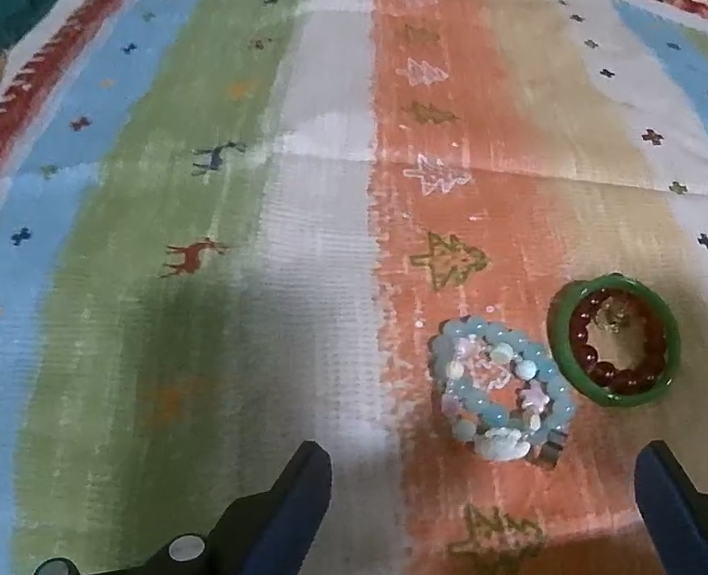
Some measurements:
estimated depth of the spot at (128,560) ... 7 in
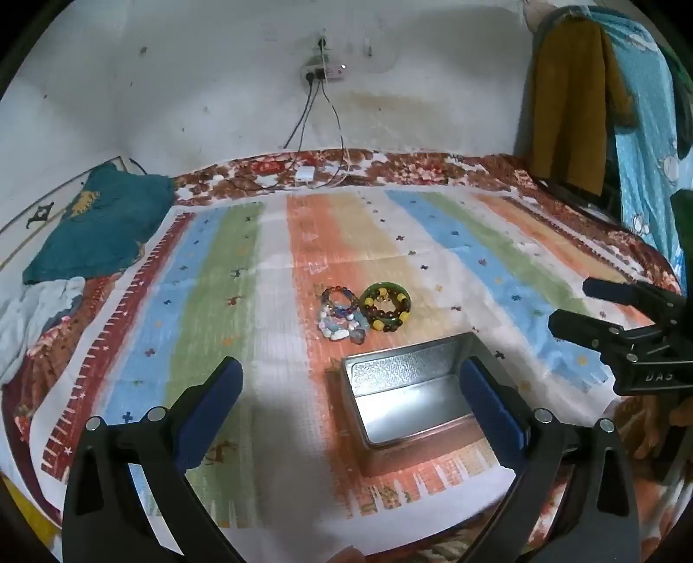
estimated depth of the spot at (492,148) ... 46 in
